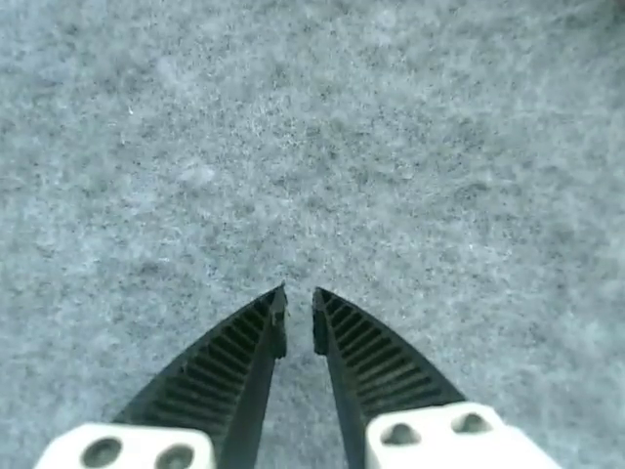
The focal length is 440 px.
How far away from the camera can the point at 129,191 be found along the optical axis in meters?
0.14

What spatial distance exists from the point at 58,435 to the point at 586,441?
0.16 metres

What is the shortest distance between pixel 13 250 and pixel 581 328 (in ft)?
0.58

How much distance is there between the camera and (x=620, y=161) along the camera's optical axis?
12.9 cm

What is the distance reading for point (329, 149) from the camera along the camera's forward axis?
5.34 inches

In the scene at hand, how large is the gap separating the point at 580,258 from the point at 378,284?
58 mm

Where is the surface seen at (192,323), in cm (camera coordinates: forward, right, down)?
(13.6, -3.7, 2.7)

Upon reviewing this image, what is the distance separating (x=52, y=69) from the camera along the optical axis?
14.4cm

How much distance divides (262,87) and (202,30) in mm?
27

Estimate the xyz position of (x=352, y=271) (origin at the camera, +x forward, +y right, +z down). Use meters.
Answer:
(0.133, 0.012, 0.011)

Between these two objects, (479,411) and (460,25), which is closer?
(479,411)

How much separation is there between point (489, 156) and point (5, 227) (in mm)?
154

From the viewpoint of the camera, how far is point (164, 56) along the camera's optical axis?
14.1cm

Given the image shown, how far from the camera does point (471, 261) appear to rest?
131 mm

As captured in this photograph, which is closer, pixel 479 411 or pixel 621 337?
pixel 479 411

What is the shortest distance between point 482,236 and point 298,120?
6.6 cm

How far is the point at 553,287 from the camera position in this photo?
0.421ft

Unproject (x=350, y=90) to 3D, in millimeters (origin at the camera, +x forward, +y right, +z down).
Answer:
(136, 11, -44)

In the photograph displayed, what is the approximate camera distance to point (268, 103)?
138mm

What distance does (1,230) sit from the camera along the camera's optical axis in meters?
0.14

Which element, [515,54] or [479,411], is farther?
[515,54]
